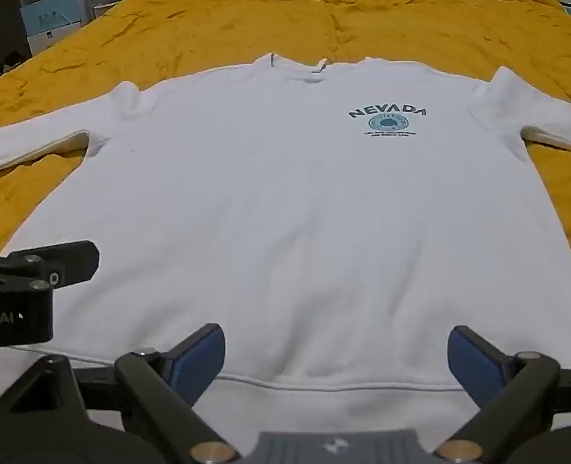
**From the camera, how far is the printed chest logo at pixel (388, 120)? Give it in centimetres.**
48.1 cm

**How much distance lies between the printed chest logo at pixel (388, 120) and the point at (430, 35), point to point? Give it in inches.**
15.3 in

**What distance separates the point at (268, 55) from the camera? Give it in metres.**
0.658 m

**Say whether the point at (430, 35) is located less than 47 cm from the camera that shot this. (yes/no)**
No

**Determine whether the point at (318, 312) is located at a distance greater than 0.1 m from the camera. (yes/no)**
Yes

